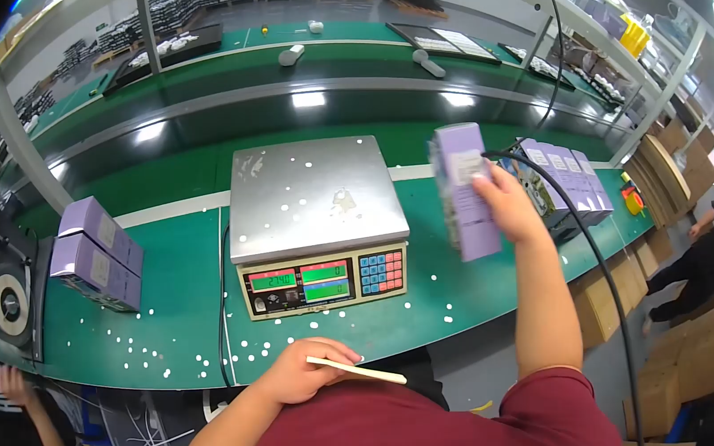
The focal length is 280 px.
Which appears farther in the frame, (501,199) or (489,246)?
(489,246)

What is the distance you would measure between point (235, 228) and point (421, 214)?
36.7 centimetres

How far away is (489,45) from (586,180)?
4.462ft

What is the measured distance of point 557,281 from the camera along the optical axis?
311 millimetres

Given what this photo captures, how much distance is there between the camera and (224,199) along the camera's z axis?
0.515 metres

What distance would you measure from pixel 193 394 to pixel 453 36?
187.6 centimetres

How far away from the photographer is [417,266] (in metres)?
0.506

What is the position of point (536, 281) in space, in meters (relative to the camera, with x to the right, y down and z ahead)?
(0.254, 0.082, 0.323)

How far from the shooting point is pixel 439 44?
1.089m

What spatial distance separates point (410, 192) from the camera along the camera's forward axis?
59.0 centimetres

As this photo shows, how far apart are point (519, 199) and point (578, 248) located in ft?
1.556

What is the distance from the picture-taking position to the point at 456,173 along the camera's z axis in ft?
1.189

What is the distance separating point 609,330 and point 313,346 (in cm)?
123.1

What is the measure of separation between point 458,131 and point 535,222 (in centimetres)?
16.7

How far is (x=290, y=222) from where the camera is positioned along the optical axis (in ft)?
1.337

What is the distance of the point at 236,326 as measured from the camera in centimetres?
40.5

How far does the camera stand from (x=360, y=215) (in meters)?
0.427

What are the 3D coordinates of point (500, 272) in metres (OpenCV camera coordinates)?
(0.306, 0.103, 0.520)

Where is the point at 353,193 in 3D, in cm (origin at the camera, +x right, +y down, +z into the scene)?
(-0.6, -4.8, 44.5)
